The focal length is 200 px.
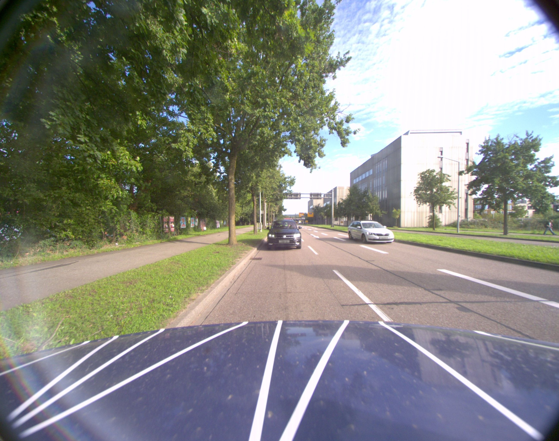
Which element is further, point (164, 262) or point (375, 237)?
point (375, 237)

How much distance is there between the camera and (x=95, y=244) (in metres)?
7.93

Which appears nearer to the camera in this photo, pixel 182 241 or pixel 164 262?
pixel 164 262

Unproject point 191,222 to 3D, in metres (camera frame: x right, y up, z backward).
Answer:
(-9.64, 0.05, -21.31)

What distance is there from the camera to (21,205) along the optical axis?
7015 mm

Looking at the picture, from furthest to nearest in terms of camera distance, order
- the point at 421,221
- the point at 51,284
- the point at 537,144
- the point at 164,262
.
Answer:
the point at 421,221
the point at 537,144
the point at 164,262
the point at 51,284

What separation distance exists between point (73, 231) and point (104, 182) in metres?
2.65

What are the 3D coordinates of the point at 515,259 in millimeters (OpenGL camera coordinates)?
(7967, -1255, -6669)

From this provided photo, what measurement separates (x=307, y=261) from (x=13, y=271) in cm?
900

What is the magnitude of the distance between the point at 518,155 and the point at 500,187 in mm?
4087

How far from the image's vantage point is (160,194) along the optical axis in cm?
1565

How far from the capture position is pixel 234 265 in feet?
22.6

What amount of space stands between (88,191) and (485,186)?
3310cm

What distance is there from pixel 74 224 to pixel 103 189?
1.65 metres

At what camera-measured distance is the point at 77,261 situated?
7.05 meters

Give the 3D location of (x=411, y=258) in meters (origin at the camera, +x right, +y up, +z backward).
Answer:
(5.46, -1.50, -8.17)

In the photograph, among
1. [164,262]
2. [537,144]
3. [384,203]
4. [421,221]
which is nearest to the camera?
[164,262]

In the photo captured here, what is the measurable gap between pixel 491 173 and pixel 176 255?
29748 millimetres

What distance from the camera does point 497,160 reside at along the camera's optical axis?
19306mm

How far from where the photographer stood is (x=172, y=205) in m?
16.9

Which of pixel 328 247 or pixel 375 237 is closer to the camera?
pixel 328 247

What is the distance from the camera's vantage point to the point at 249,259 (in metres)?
8.35

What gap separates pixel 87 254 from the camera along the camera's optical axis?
311 inches
